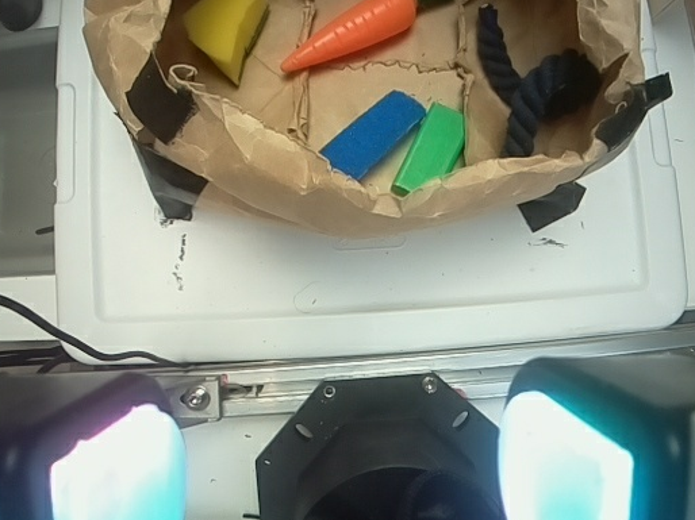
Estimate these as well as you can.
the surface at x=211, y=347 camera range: 27.6 cm
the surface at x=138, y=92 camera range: 16.6 cm
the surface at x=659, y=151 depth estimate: 28.7 cm
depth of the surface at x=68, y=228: 27.7 cm
